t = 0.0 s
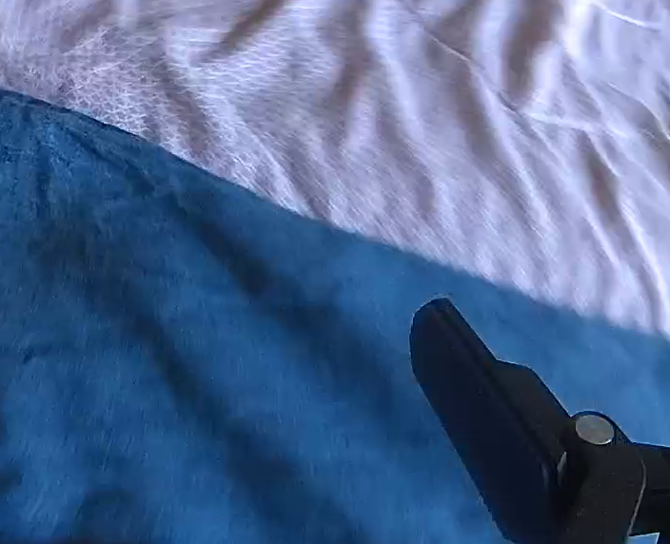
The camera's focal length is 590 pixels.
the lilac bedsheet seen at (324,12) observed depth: 24.4 cm
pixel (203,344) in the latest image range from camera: 17.0 cm
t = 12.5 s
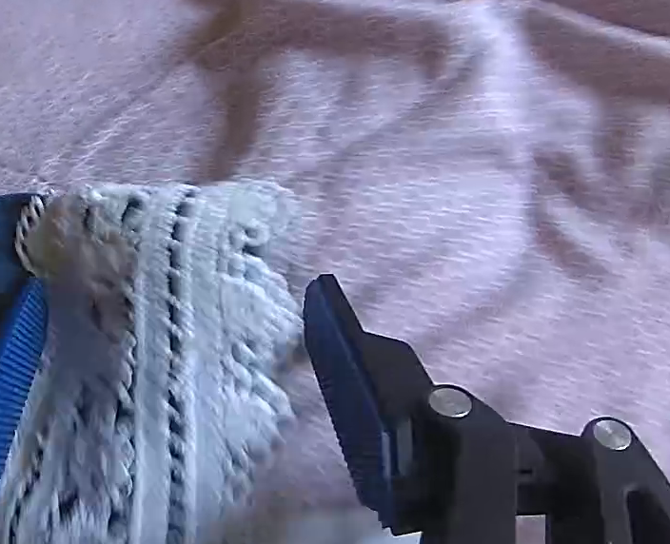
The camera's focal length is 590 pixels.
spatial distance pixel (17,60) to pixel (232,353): 15.7 cm
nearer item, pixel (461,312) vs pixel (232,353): Pixel (232,353)
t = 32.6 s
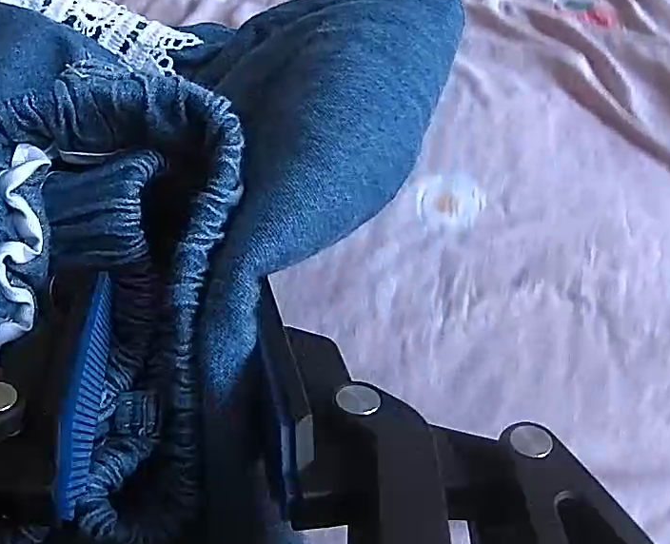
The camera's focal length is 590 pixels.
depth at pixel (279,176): 10.9 cm
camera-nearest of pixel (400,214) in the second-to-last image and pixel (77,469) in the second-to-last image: Pixel (77,469) in the second-to-last image
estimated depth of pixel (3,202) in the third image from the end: 16.7 cm
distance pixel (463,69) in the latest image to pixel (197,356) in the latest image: 29.0 cm
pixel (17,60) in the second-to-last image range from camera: 18.7 cm
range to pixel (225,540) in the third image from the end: 15.3 cm
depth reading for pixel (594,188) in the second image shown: 15.2 cm
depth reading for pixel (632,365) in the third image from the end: 20.3 cm
